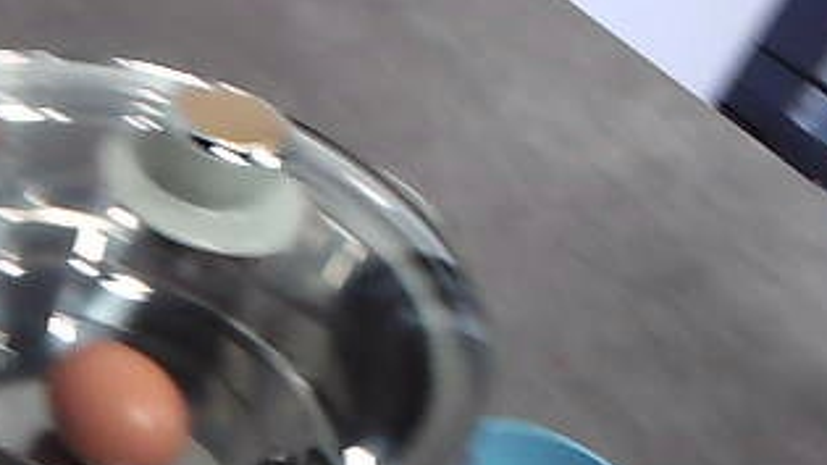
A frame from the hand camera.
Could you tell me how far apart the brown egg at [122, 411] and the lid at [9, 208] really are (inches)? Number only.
4
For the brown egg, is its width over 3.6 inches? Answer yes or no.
no
